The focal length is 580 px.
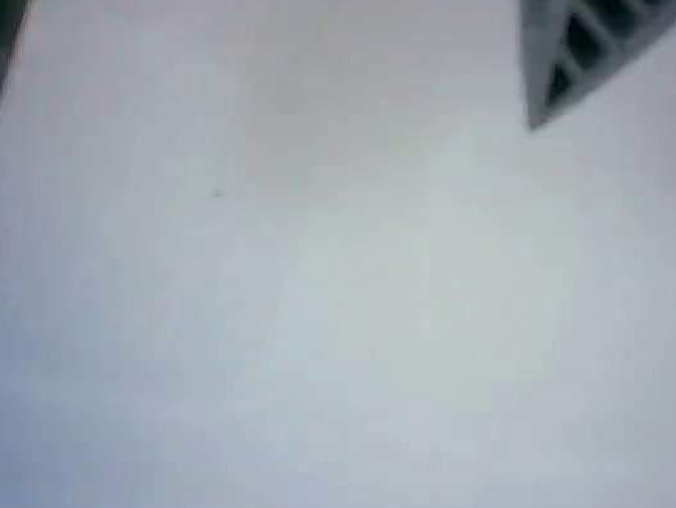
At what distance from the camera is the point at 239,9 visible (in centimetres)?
20.8

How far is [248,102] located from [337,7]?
0.048m

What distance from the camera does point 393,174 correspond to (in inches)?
8.79

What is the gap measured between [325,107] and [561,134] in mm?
91

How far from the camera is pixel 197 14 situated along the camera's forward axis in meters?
0.208

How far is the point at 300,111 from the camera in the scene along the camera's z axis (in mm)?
218

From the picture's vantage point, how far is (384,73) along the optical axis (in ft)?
0.715

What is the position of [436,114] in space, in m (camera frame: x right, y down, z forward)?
(0.038, -0.053, 0.221)

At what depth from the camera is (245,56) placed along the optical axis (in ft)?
0.697

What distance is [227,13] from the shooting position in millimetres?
208

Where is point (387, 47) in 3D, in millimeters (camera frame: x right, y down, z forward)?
(18, -77, 216)

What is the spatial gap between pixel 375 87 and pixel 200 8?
2.77 inches

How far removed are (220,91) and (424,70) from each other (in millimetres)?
77

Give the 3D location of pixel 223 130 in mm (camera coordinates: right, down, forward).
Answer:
(-43, -47, 218)

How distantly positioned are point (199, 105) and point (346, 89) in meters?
0.056

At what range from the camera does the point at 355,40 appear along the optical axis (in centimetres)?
21.5

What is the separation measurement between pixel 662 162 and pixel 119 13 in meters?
0.211

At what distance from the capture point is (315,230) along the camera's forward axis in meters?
0.225
